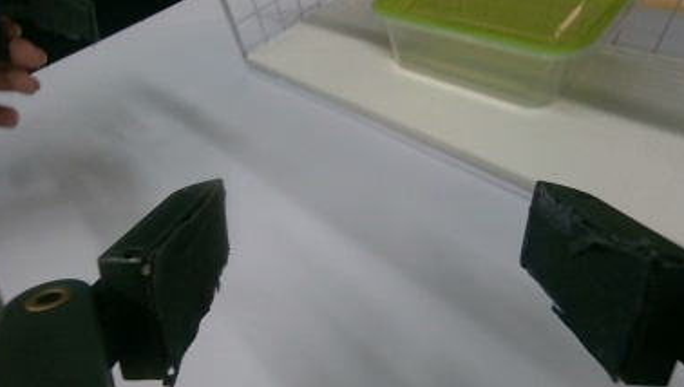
Question: At what distance from the camera does the spot at pixel <520, 219> appear?
[1] 0.474 meters [2] 0.225 meters [3] 0.998 meters
Answer: 2

Question: depth check: the spot at pixel <55, 225> vs the spot at pixel <498, 254>, which is farther
[1] the spot at pixel <498, 254> [2] the spot at pixel <55, 225>
Answer: 2

Question: checking depth order, the spot at pixel <424, 66> or the spot at pixel <335, 203> nearer the camera?
[1] the spot at pixel <424, 66> [2] the spot at pixel <335, 203>
Answer: 2

Question: What's the distance from my viewpoint to the spot at pixel <107, 239>?
[1] 0.262 meters [2] 0.120 meters
Answer: 1

